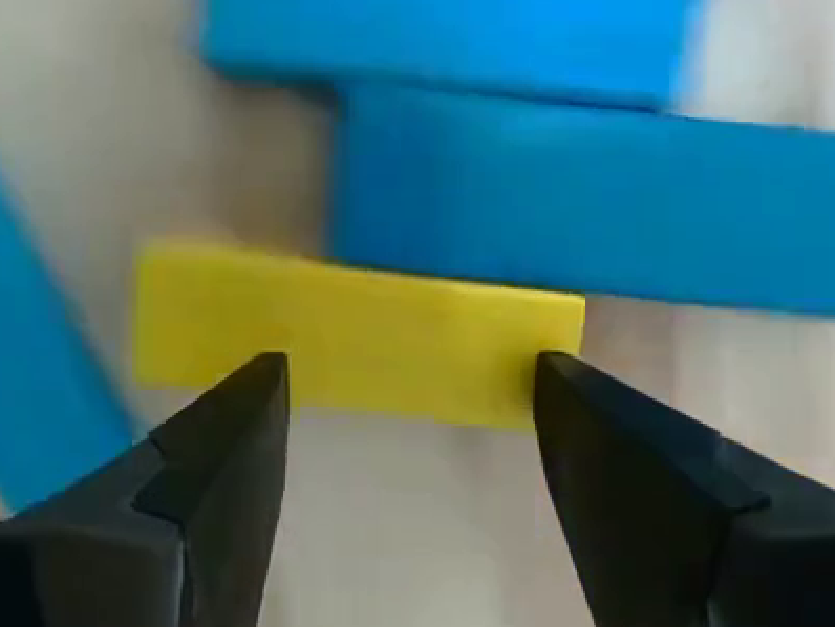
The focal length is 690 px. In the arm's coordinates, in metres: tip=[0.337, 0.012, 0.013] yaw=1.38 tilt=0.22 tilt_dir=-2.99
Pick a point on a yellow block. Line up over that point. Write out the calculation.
Yellow block: at (355, 328)
Going straight down, the gripper lands at: (410, 376)
Gap right in the picture ≈ -0.010 m
Gap up in the picture ≈ 0.007 m
Picture right, in the arm's axes = (cos(yaw), sin(yaw)) = (cos(1.38), sin(1.38)) = (0.190, 0.982)
Picture up, in the arm's axes = (-sin(yaw), cos(yaw)) = (-0.982, 0.190)
Move = gap right × picture right + gap up × picture up = -0.010 × (0.190, 0.982) + 0.007 × (-0.982, 0.190) = (-0.009, -0.008) m
Goal = tip + move = (0.337, 0.012) + (-0.009, -0.008) = (0.328, 0.004) m
Distance to move = √((-0.009)² + (-0.008)²) = 0.012 m
Lined up before the move (within 0.02 m)? 0.012 < 0.02, so yes
